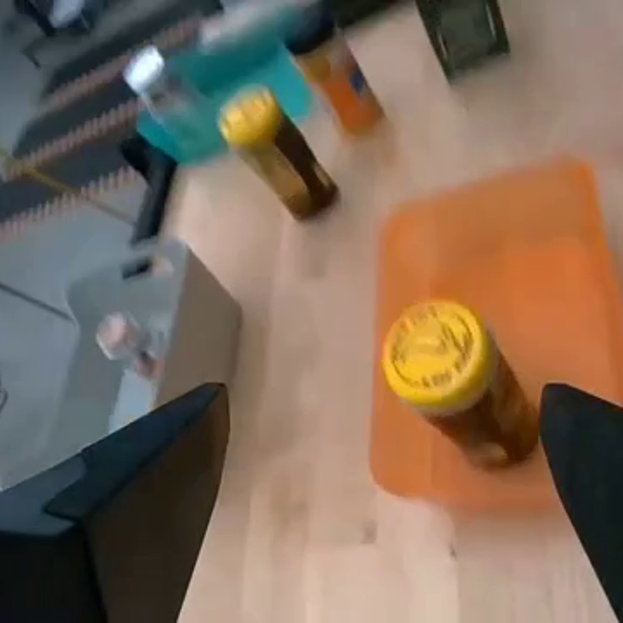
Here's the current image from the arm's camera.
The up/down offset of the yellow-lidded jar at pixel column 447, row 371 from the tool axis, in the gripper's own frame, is 4.5 centimeters down.
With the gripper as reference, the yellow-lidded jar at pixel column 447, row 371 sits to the right.
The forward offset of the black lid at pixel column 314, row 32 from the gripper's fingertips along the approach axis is 39.2 centimeters.
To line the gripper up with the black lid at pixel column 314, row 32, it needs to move 2.8 centimeters left.
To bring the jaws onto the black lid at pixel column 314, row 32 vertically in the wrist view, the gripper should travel 11.6 centimeters up.
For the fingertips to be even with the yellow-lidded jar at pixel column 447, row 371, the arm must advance 11.5 centimeters.
